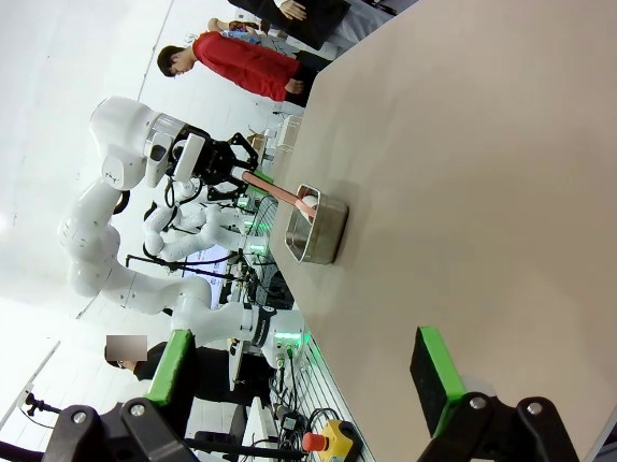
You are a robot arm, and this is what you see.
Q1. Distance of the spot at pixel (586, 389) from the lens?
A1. 17.9 centimetres

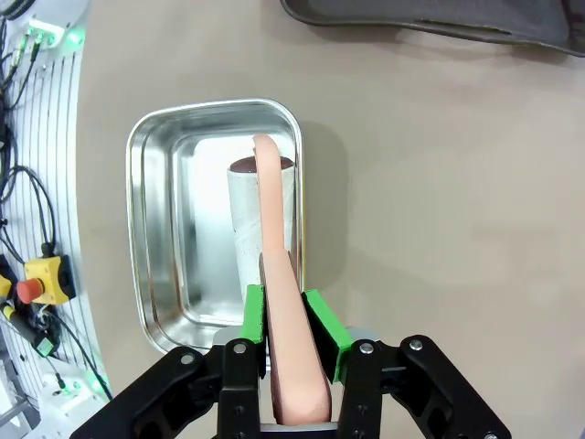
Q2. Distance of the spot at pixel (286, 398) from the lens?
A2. 9.2 centimetres

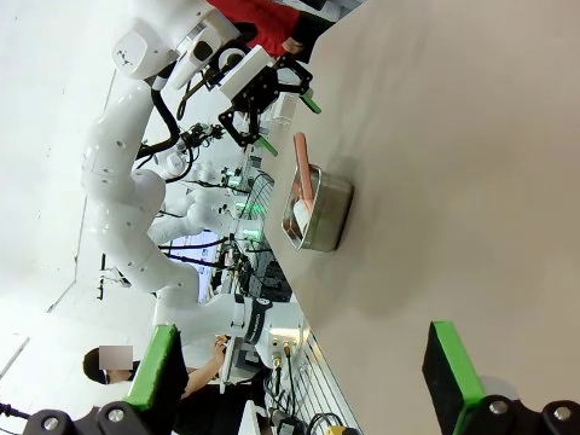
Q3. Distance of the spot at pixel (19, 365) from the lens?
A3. 329.8 centimetres

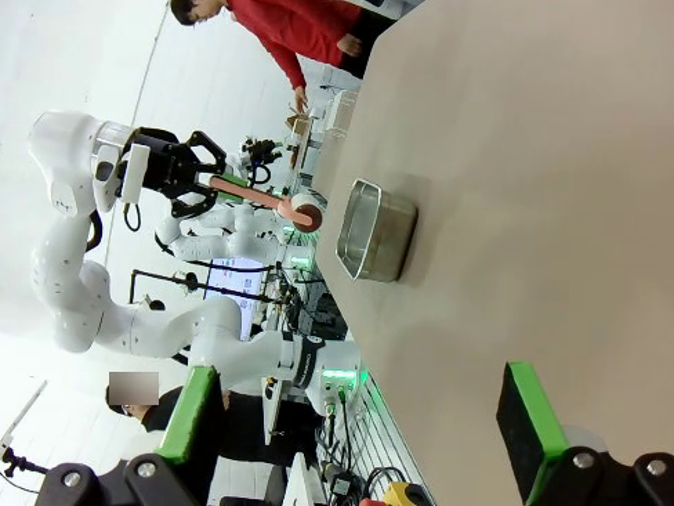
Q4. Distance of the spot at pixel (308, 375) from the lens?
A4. 113.8 centimetres

